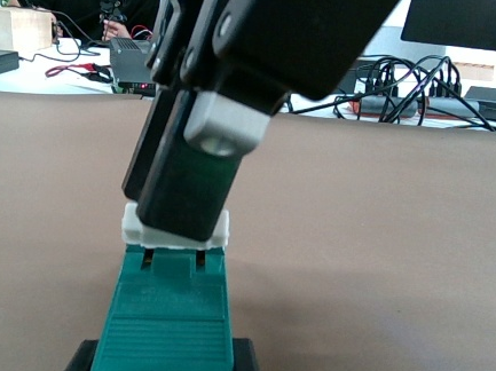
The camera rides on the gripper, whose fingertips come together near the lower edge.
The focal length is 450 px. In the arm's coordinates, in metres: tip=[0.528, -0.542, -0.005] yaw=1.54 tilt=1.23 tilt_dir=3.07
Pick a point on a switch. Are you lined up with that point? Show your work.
Switch: pixel (166, 320)
Going straight down, the gripper lands at: (166, 364)
Offset right in the image ≈ -0.002 m
Offset up in the image ≈ -0.007 m (measured in the arm's xy plane; from this camera angle, the point appears above the landing spot)
Image right, in the arm's axes = (cos(yaw), sin(yaw)) = (cos(1.54), sin(1.54)) = (0.031, 1.000)
Image up, in the arm's axes = (-sin(yaw), cos(yaw)) = (-1.000, 0.031)
Move = offset right × image right + offset up × image up = -0.002 × (0.031, 1.000) + (-0.007) × (-1.000, 0.031) = (0.007, -0.002) m
Target = tip + move = (0.528, -0.542) + (0.007, -0.002) = (0.535, -0.544) m
Length of the move = √(0.007² + (-0.002)²) = 0.007 m
Lined up (within 0.02 m)? 0.007 < 0.02, so yes
